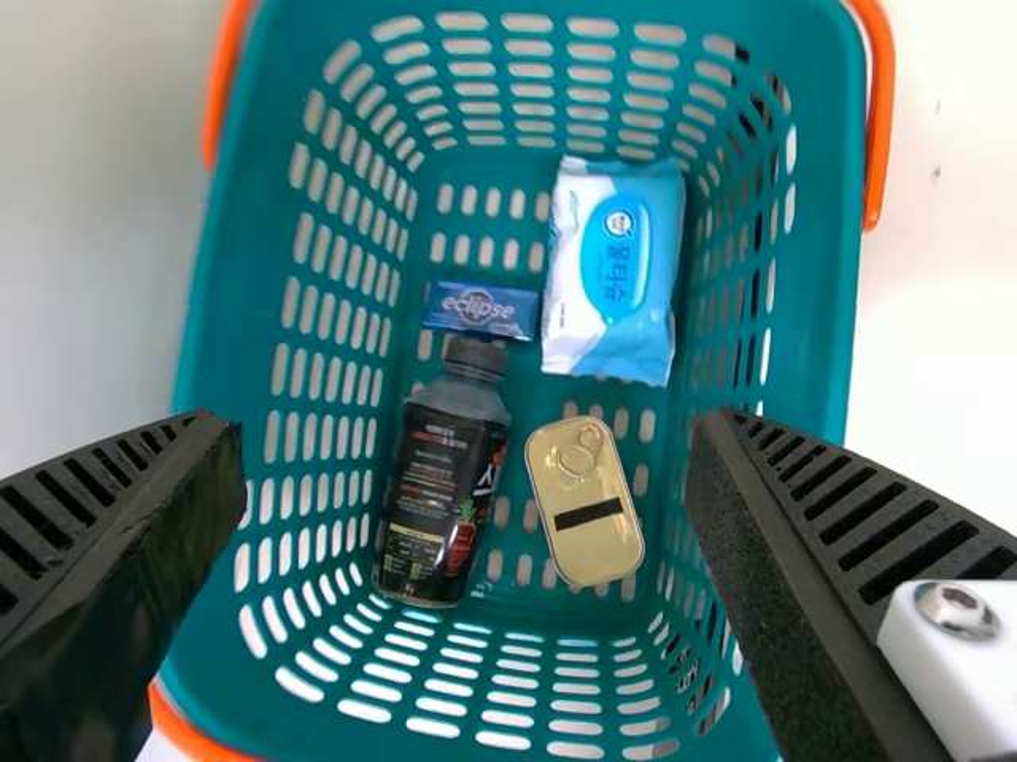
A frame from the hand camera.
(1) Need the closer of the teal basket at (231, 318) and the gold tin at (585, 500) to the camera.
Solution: teal basket
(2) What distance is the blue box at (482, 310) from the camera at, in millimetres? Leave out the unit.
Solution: 421
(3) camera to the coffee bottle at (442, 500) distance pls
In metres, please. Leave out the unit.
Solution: 0.368
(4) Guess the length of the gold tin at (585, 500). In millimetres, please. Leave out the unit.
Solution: 101
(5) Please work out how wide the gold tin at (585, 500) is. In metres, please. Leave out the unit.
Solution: 0.055
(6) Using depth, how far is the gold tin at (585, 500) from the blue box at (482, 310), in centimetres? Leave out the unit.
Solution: 14.3
